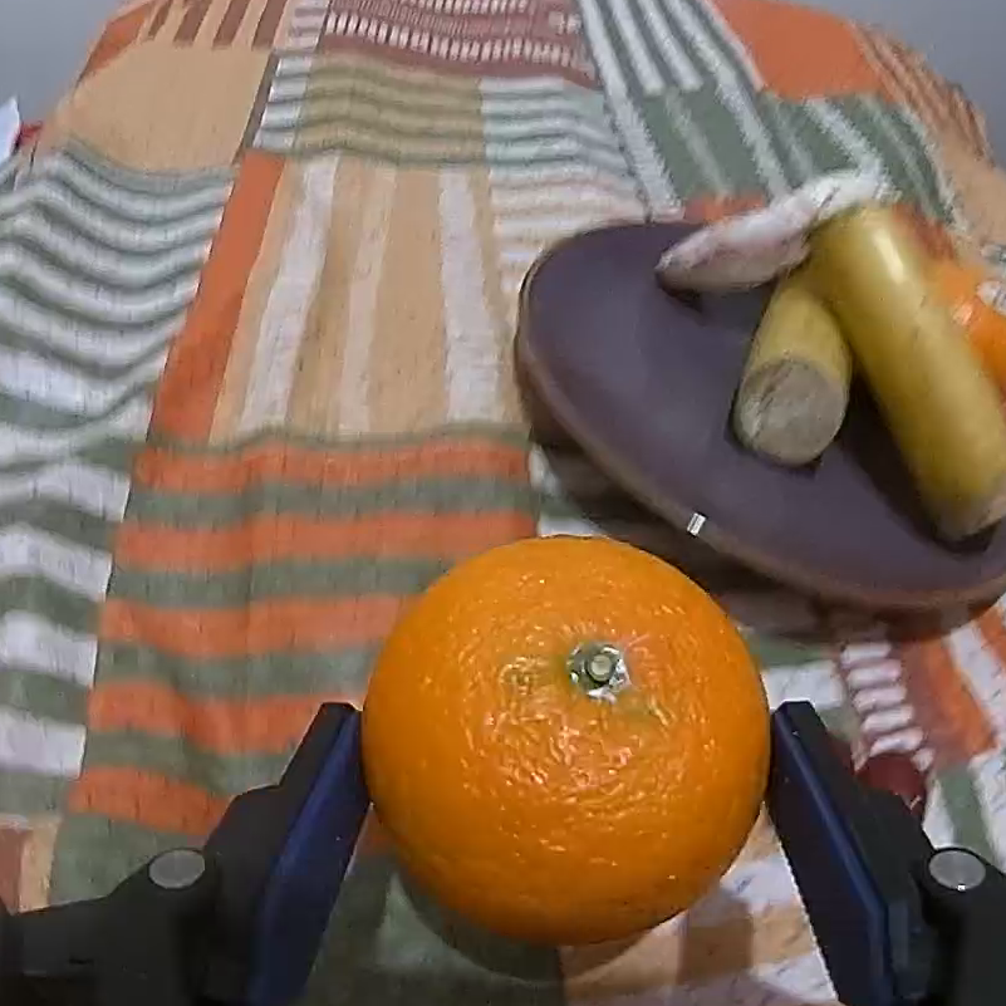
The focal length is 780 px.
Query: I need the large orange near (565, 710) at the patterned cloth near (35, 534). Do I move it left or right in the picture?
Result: Left.
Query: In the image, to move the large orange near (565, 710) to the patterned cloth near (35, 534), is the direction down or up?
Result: Up.
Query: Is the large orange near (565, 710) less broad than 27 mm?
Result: No.
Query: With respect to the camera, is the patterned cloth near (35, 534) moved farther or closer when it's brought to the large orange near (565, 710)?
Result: Closer.
